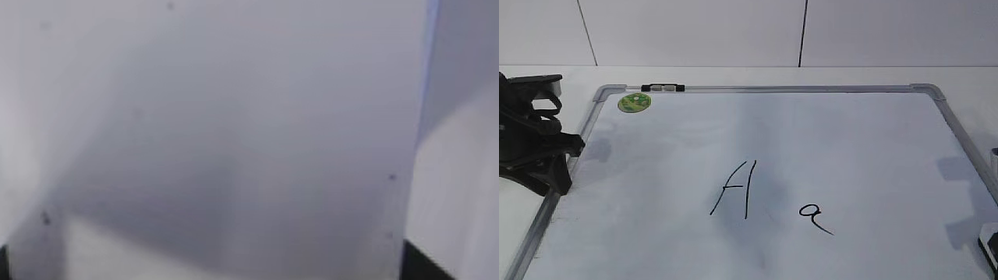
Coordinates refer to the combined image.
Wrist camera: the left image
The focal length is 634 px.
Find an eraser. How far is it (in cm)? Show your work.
Position in the image: (208, 110)
Endpoints: (10, 180), (408, 180)
Span in the image = 408 - 10 = 398 px
Physical span ~ 5.8 cm
Distance from the camera = focal length * physical span / span in the image = 634 * 5.8 / 398 = 9.2 cm
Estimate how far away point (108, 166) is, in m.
0.092
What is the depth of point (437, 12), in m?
0.127
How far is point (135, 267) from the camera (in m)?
0.097
